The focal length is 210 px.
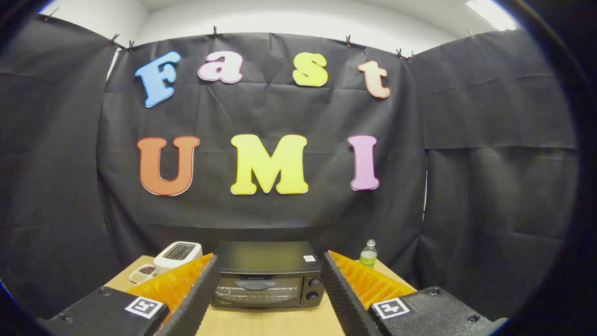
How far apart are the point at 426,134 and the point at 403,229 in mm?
686

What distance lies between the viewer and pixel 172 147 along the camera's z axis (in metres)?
0.836

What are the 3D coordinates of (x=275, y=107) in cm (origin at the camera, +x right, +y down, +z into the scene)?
(-10.7, -34.1, 98.0)

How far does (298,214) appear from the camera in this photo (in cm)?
92.3

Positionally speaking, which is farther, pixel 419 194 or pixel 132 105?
pixel 419 194

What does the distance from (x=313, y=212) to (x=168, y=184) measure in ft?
2.255

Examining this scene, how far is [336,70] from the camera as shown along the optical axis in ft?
3.554

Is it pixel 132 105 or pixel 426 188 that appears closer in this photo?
pixel 132 105

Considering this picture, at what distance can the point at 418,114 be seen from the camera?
1139mm

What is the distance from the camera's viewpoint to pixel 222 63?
0.932 m

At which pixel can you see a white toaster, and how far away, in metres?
(178, 254), 0.554 metres

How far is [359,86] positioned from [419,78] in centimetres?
53.5

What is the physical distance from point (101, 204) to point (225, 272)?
862mm

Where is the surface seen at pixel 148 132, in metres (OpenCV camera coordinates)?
(-0.726, -0.212, 0.810)

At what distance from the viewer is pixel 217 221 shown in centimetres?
83.5

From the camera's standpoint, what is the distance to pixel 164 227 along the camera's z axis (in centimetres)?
76.9

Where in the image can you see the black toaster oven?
(268, 277)

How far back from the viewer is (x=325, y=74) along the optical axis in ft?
3.478

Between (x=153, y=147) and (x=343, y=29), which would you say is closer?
(x=153, y=147)
